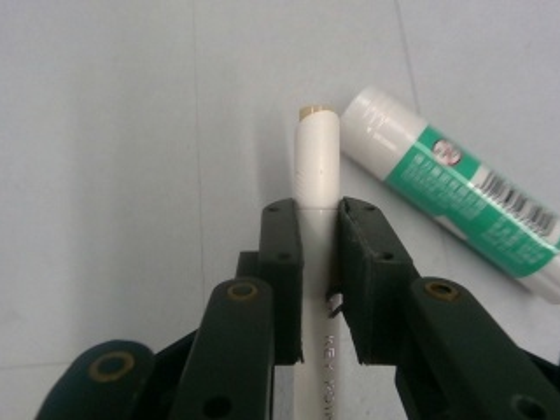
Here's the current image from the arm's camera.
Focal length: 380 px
- Is the smooth white pen seen at (317, 167) more than 2 inches from where the picture was taken? Write 1 for yes and 0 for no.
- 1
- Distance of point (371, 193) relative to the round white glue stick seen at (476, 195)?
- 1.5 inches
- Report the point-to-point distance between point (130, 254) and the smooth white pen seen at (317, 167).
- 3.5 inches
- If you measured straight from point (14, 34) to point (254, 326) with a ruler, what would you get?
- 7.4 inches
- How much further away from here is point (130, 254) than the round white glue stick seen at (476, 195)?
- 1.0 inches
- distance camera point (14, 34)
- 6.7 inches
- Find the distance between point (441, 315) and the camera.
- 2.4 inches
